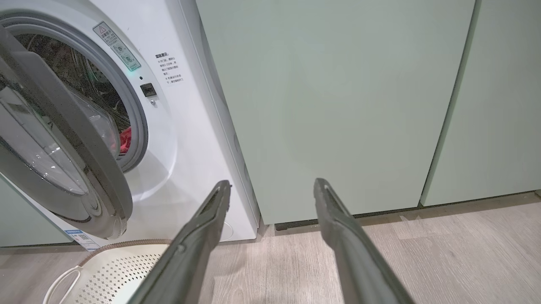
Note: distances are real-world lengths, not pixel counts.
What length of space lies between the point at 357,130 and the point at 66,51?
854 mm

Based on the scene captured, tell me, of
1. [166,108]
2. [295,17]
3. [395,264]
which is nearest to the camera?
[295,17]

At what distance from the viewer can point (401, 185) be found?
49.4cm

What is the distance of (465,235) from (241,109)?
0.671 metres

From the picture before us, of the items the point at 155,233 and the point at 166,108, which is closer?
the point at 166,108

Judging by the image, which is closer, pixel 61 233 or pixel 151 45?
pixel 151 45

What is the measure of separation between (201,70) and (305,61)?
17.7 cm

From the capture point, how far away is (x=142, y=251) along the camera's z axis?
532 mm

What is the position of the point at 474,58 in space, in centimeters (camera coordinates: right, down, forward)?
(35.2, -16.6, 33.3)

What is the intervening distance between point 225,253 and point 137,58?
55.0 cm

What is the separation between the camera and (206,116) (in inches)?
15.17

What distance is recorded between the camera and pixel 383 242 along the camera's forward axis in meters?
0.561

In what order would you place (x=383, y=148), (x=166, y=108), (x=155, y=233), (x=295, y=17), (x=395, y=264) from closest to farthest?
(x=295, y=17) < (x=166, y=108) < (x=383, y=148) < (x=395, y=264) < (x=155, y=233)

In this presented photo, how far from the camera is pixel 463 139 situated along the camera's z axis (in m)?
0.420

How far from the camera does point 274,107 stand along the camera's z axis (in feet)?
1.250

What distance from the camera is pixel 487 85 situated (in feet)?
1.168

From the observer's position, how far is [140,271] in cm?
56.7

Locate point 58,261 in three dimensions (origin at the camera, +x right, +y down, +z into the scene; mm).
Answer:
(-796, 403, 726)

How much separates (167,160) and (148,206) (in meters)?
0.167

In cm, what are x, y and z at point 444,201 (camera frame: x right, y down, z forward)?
(45.9, 12.4, 52.4)

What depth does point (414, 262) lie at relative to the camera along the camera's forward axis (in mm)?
503

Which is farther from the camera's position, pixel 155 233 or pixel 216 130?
pixel 155 233

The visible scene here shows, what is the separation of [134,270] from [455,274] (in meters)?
0.828
